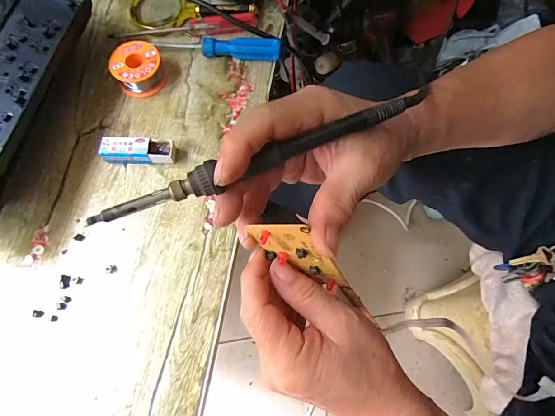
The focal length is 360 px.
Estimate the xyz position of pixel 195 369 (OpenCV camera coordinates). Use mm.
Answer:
(-72, 141, 315)

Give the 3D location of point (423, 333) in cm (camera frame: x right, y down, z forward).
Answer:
(29.6, 25.6, 73.1)

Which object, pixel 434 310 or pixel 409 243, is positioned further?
pixel 409 243

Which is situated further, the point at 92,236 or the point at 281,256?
the point at 92,236

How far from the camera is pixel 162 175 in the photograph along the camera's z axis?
1.229 ft

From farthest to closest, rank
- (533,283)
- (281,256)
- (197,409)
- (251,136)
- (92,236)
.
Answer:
(533,283), (92,236), (197,409), (281,256), (251,136)

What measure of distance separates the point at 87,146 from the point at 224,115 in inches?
5.93

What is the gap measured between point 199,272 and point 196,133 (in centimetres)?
15.1

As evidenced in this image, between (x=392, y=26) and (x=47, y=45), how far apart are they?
699 millimetres

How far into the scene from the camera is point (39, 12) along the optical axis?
0.375 meters

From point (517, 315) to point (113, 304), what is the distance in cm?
51.4

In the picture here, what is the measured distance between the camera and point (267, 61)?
41.7 centimetres

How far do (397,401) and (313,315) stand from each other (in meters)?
0.075

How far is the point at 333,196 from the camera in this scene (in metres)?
0.221

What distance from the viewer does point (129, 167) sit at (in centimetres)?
37.9

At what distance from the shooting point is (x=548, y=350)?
0.412 m

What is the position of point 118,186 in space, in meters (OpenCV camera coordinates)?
(-0.165, -0.023, 0.374)

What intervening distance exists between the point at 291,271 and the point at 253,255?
29 millimetres

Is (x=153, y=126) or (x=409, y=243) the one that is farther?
(x=409, y=243)

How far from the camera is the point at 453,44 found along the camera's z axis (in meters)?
0.875

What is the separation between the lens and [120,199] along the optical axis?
0.367 m

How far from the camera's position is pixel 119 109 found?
1.315ft

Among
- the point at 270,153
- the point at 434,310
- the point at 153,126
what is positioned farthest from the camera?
the point at 434,310
